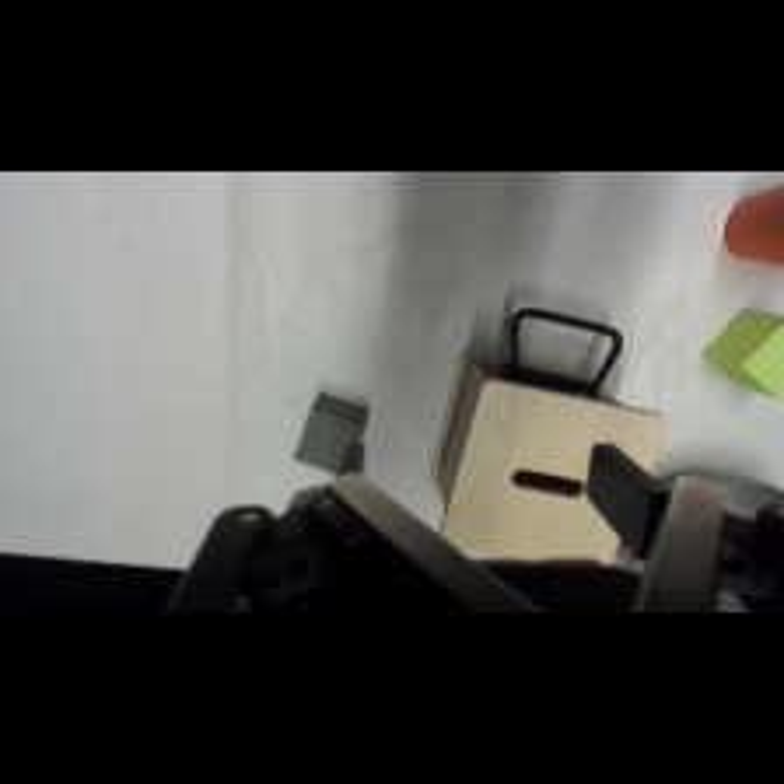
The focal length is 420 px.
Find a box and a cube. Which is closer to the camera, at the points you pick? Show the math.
Box: pixel (533, 460), depth ≈ 34.9 cm
Cube: pixel (330, 432), depth ≈ 40.3 cm
Compare the depths: 34.9 < 40.3
Answer: box
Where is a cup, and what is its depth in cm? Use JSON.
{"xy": [761, 225], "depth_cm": 36.1}
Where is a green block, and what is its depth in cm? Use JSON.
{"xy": [754, 351], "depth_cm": 38.2}
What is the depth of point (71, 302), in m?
0.423
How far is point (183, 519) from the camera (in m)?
0.493
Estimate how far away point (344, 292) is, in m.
0.419
